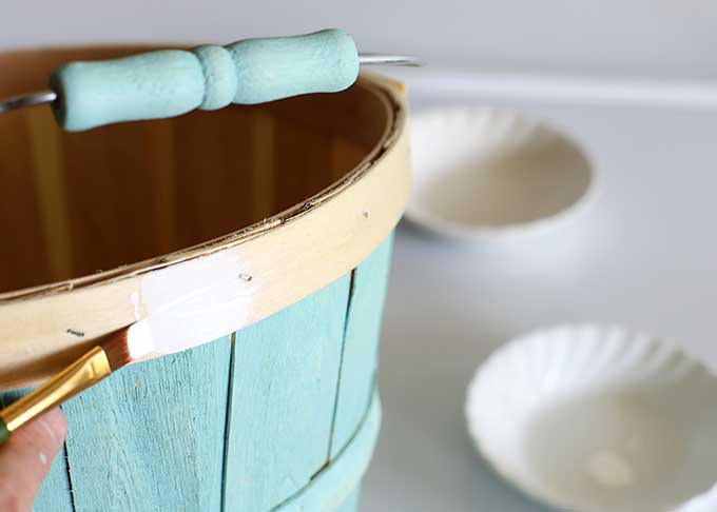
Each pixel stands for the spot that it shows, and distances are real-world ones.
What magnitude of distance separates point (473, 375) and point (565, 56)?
0.66 m

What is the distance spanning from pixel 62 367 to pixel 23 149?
325mm

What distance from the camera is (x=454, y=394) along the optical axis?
732mm

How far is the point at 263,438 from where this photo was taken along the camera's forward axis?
418 millimetres

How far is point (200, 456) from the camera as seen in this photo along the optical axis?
0.39 m

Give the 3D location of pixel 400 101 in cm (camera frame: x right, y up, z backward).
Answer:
(2, 8, -47)

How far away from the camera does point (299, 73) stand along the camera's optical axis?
14.1 inches

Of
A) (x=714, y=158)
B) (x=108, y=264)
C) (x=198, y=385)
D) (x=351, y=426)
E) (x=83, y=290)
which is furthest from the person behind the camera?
(x=714, y=158)

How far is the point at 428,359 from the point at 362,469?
0.26 m

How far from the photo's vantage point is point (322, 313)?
1.32 feet

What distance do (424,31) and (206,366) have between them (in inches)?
35.5

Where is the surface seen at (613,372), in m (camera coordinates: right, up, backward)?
(0.20, -0.09, -0.73)

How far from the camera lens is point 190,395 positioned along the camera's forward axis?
367mm

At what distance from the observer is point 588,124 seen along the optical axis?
44.1 inches

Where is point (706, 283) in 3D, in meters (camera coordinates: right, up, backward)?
(0.32, -0.03, -0.85)

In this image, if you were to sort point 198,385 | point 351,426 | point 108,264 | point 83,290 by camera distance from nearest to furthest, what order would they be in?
point 83,290 → point 198,385 → point 351,426 → point 108,264

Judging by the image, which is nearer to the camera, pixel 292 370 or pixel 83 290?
pixel 83 290

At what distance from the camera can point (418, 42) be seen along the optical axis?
120 cm

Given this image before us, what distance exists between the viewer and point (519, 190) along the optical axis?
3.15ft

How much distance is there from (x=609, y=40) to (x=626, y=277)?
0.48 metres

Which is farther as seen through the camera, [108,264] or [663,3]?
[663,3]

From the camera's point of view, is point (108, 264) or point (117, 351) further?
point (108, 264)

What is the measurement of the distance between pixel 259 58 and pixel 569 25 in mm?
949
